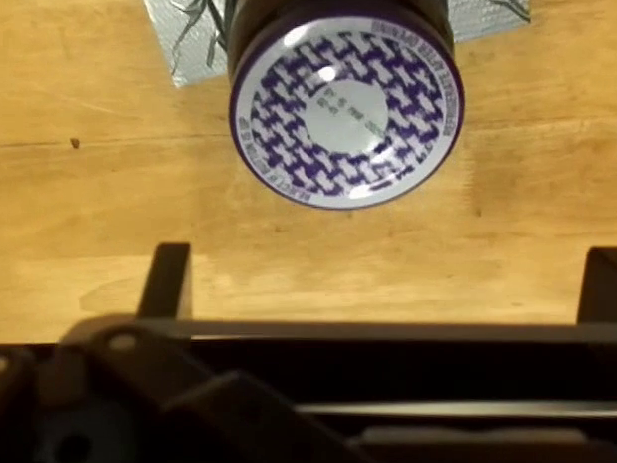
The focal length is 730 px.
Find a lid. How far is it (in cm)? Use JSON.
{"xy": [346, 101], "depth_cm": 20.4}
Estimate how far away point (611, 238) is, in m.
0.400
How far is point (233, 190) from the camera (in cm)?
39.3
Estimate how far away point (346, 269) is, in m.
0.422
